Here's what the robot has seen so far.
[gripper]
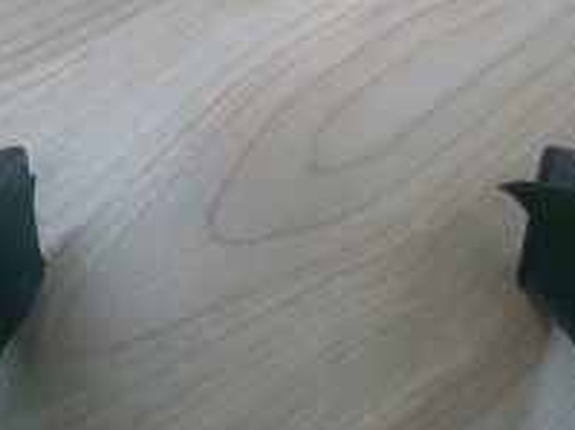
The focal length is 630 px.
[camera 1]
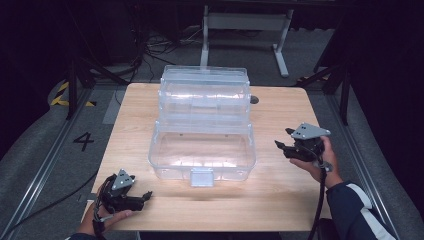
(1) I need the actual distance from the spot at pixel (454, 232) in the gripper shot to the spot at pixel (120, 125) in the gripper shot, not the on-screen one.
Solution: 6.2 centimetres.
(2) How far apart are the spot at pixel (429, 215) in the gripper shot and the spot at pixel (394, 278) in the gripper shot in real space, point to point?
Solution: 1.4 centimetres.
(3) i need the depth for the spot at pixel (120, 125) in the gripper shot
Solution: 11.3 centimetres.
